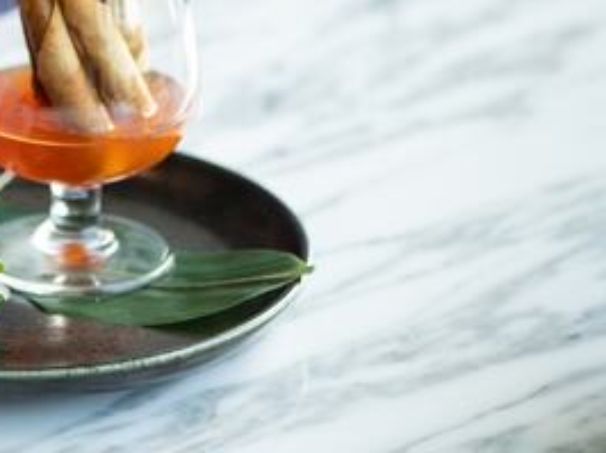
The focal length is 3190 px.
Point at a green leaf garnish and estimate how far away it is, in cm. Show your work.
Position in the image: (190, 287)
Edges: (46, 313), (308, 265)
Span in pixels = sqrt((308 - 46)^2 + (313 - 265)^2) = 266 px
Physical span: about 10.7 cm
Distance from the camera = focal length * physical span / span in pixels = 3190 * 10.7 / 266 = 128.3 cm
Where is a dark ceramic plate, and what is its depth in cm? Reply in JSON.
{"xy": [55, 338], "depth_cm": 125.1}
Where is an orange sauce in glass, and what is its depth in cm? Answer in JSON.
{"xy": [67, 146], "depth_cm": 127.3}
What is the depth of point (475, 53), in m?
1.57
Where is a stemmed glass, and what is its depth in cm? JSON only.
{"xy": [76, 99], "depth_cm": 126.9}
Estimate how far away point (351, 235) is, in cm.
137.1
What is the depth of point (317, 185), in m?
1.42
